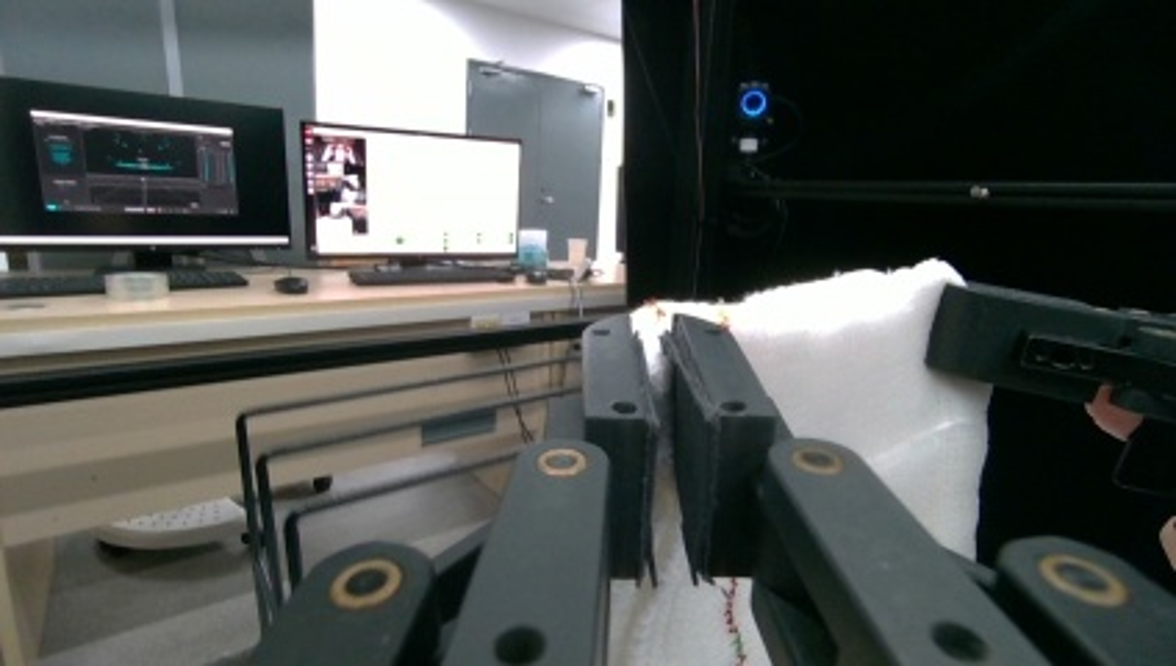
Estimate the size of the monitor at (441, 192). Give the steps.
Actual span: about 59.9 cm
Edge pixels: (303, 192), (520, 192)
Span in pixels = 520 - 303 = 217 px
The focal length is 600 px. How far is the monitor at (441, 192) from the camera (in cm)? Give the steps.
Distance = focal length * actual span / span in pixels = 600 * 59.9 / 217 = 165.6 cm
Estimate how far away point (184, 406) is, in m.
1.206
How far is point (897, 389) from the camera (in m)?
0.166
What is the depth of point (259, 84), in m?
1.659
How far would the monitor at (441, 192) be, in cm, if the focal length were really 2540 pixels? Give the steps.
Distance = focal length * actual span / span in pixels = 2540 * 59.9 / 217 = 701.1 cm
